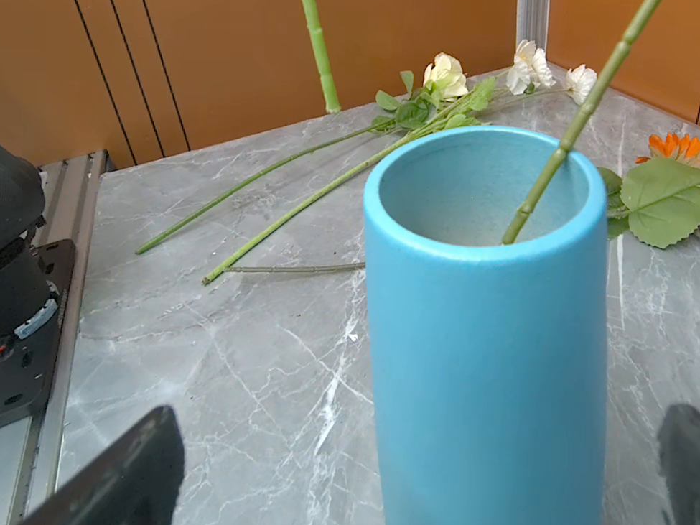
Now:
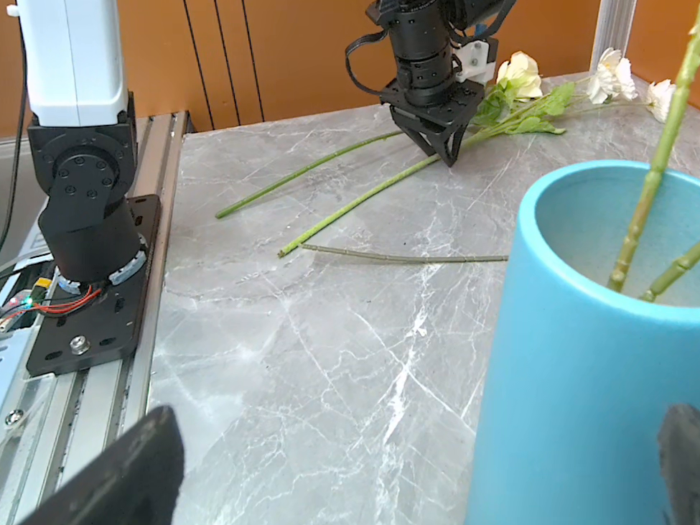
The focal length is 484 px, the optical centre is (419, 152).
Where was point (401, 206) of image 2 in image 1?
[331, 217]
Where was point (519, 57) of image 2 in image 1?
[442, 59]
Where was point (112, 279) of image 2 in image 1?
[18, 333]
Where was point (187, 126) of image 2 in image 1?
[106, 165]
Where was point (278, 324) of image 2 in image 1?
[203, 353]
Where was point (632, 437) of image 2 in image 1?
[479, 384]
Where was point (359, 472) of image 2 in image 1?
[289, 488]
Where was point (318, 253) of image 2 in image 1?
[245, 275]
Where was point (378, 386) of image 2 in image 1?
[309, 398]
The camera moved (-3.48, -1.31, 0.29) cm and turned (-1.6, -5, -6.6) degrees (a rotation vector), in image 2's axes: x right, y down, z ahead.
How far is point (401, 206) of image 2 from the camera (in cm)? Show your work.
Match in image 1: (331, 217)
Lens distortion: small
Without the rotation = (331, 217) rotated by (1.6, 5, 6.6) degrees = (368, 195)
Disparity in x = 368 - 401 = -33 px
Pixels from centre = 368 - 419 = -51 px
Depth = (focal length * move right - pixels from centre * move ahead) / disparity = (484 * (-3.48) - (-51) * 0.29) / (-33) = (-1684.32 - (-14.79)) / (-33) = -1669.53 / (-33) = 50.6 cm
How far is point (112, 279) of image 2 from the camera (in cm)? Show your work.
Match in image 1: (18, 333)
Lens distortion: small, but non-square pixels can throw off triangulation
Estimated depth: about 40.6 cm
